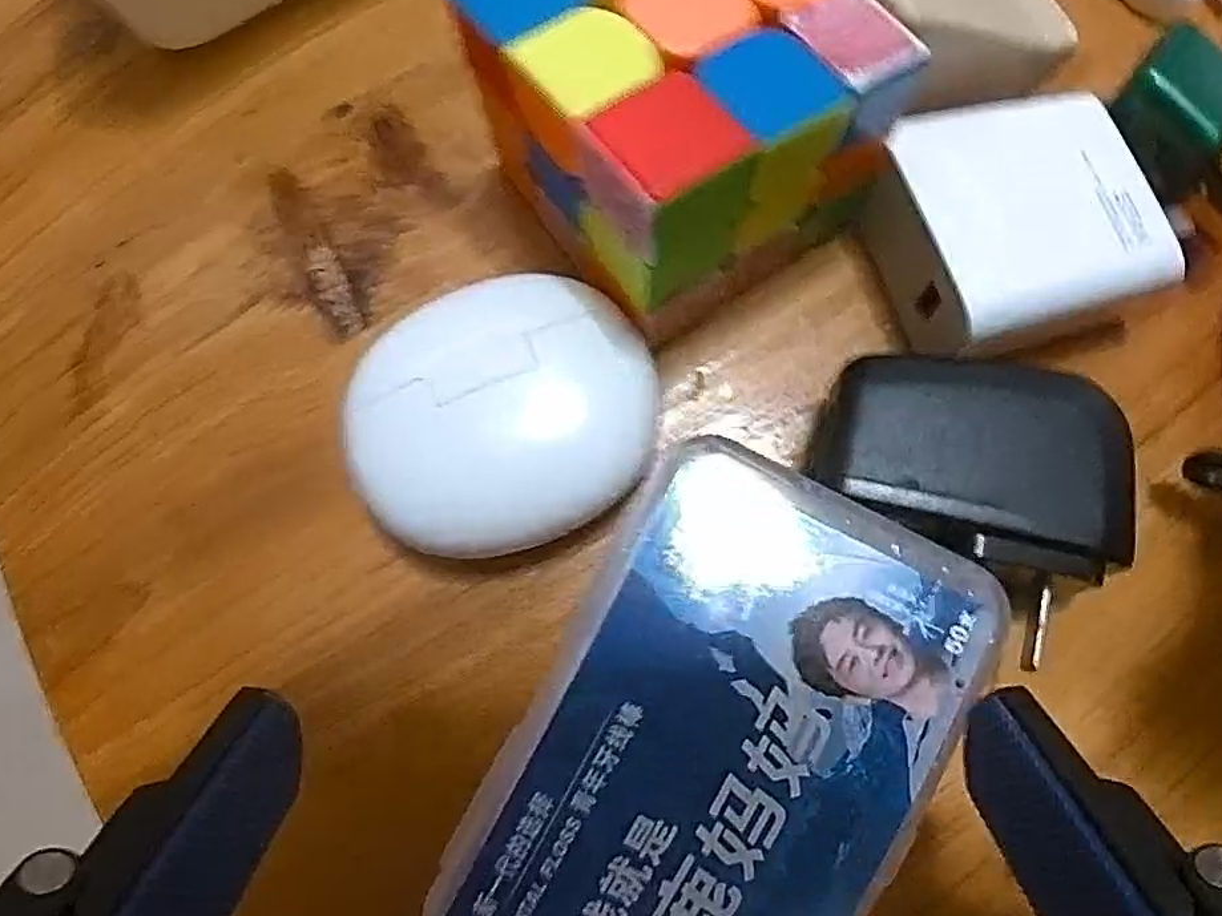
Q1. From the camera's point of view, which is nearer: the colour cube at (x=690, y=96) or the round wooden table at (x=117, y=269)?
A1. The colour cube.

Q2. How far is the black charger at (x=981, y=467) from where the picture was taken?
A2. ~12.2 cm.

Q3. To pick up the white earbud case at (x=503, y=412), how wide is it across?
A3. ~5.4 cm.

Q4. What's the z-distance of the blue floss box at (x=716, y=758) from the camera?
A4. ~10.2 cm.

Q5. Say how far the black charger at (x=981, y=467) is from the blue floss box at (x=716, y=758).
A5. ~6.2 cm.

